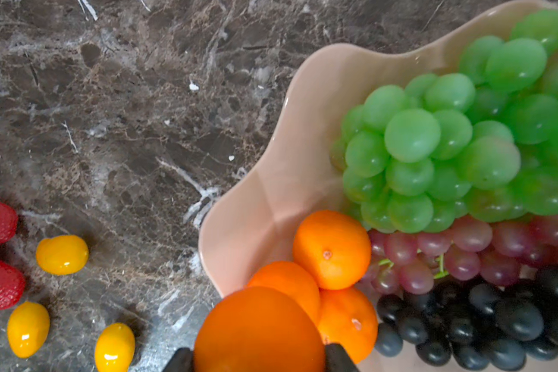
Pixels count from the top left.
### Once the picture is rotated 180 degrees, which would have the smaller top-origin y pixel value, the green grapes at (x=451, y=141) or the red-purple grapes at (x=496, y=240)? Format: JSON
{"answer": "the red-purple grapes"}

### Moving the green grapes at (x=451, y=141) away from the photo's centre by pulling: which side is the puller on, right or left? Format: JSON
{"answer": "right"}

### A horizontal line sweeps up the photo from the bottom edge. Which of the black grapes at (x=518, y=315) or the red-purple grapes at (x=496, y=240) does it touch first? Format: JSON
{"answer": "the black grapes"}

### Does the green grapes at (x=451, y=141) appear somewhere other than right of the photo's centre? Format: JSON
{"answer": "no"}

